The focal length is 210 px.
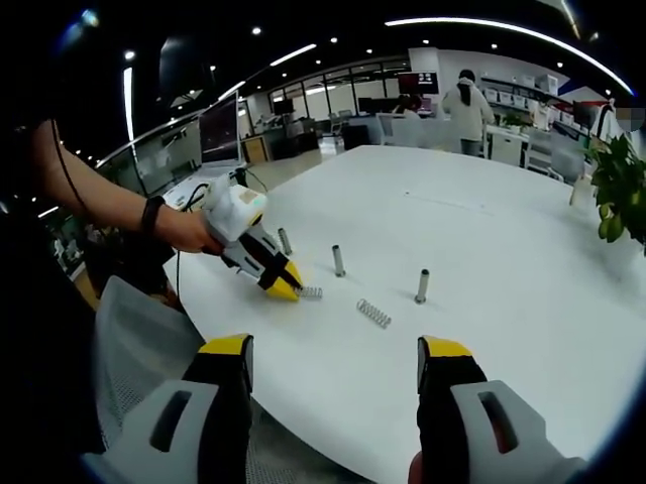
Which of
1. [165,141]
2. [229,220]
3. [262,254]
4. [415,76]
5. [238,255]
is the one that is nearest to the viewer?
[229,220]

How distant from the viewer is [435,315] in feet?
0.85

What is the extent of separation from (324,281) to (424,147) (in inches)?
46.98

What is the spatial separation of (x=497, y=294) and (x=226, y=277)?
1.627 feet

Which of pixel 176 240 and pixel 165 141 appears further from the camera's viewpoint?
pixel 165 141

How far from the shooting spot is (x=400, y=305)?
28.6 centimetres

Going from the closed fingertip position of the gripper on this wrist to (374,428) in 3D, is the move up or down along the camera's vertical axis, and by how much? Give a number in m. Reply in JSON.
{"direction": "down", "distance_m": 0.128}

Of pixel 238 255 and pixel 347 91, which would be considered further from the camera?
pixel 347 91

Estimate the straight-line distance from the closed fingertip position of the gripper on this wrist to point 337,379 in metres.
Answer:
0.13

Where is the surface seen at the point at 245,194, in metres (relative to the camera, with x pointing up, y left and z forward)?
(0.065, 0.105, 0.243)

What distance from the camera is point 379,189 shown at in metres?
0.62

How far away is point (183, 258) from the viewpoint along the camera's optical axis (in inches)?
19.61

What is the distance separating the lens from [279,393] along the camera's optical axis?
0.21 meters

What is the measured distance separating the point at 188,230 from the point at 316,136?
18.151 ft

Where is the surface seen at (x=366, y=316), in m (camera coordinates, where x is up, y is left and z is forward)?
(-0.096, -0.050, 0.284)

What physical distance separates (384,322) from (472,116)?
2.39 metres

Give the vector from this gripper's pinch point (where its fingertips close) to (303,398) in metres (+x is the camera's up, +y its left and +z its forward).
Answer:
(-0.114, 0.036, 0.075)

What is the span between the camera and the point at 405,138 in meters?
1.16

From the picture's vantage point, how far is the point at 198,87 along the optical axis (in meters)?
3.45

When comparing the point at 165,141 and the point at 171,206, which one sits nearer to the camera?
the point at 171,206

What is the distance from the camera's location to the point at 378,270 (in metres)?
0.35

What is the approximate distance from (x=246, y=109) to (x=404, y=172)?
20.685 ft

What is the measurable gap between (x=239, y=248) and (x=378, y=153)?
91.4cm

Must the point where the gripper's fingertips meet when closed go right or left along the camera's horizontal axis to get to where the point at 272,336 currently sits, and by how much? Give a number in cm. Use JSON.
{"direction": "left", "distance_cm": 8.8}

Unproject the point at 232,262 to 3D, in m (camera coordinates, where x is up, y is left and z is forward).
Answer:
(-0.022, 0.133, 0.268)

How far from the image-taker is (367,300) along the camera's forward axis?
0.30m

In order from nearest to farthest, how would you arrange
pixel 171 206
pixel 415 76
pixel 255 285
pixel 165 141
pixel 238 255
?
1. pixel 238 255
2. pixel 255 285
3. pixel 171 206
4. pixel 415 76
5. pixel 165 141
